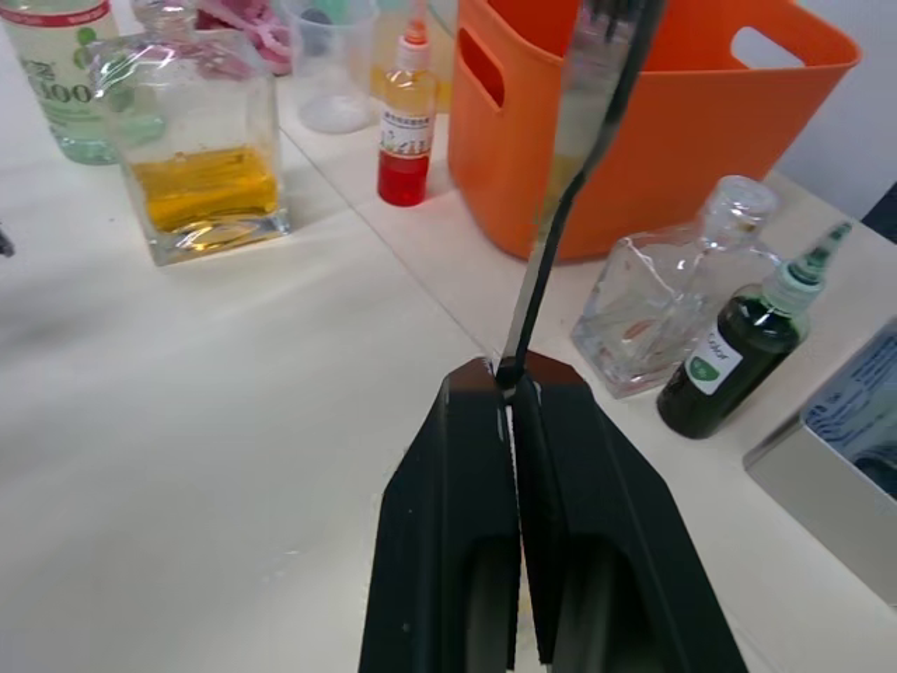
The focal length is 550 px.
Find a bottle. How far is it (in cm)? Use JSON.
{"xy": [761, 325], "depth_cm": 26.1}
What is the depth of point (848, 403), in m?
0.315
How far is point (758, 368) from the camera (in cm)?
27.2
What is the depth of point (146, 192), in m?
0.319
